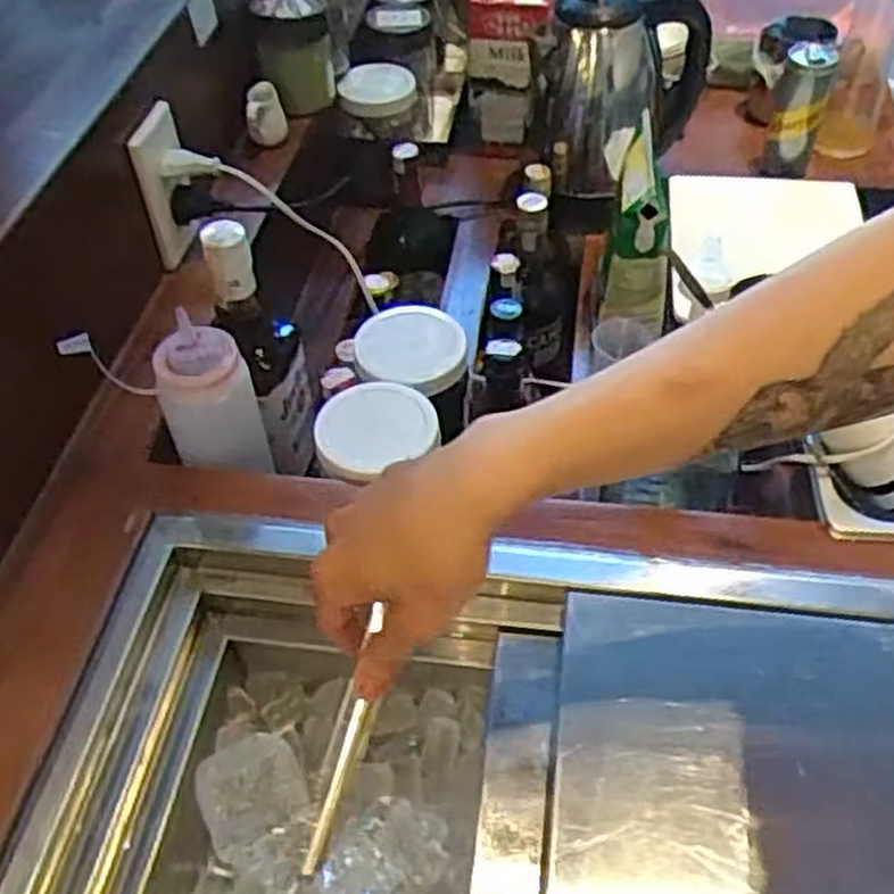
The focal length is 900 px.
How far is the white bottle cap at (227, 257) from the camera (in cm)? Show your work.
Edge pixels: (218, 219), (240, 301)
Physical size ≈ 6.1 cm
Apparent size = √((240 − 218)² + (301 − 219)²) = 85 px
Distance = focal length × physical size / apparent size = 900 × 6.1 / 85 = 64.6 cm
